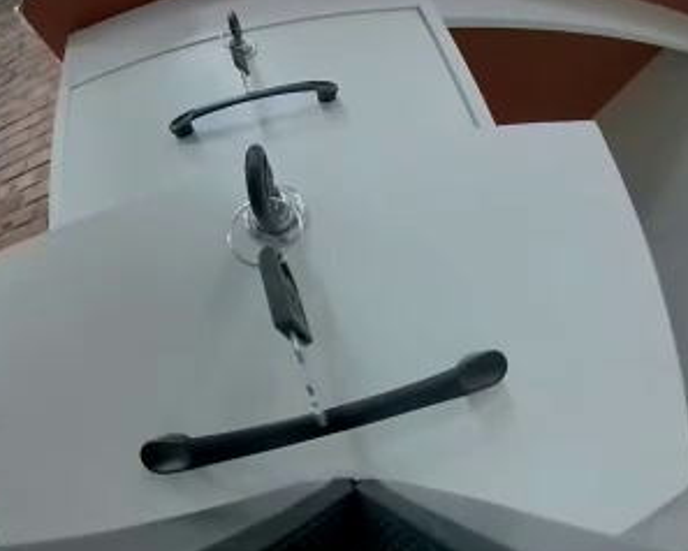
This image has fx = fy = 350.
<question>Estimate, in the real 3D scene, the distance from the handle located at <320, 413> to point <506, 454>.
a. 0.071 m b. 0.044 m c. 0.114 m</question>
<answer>a</answer>
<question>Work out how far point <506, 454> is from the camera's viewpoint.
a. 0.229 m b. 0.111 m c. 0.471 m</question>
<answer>b</answer>
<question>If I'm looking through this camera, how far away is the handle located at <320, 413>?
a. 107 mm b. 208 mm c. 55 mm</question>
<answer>a</answer>
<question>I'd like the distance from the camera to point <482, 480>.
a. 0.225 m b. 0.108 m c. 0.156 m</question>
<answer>b</answer>
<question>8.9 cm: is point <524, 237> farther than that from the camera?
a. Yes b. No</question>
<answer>a</answer>
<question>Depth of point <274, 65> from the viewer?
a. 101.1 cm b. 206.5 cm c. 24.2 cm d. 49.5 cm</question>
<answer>c</answer>
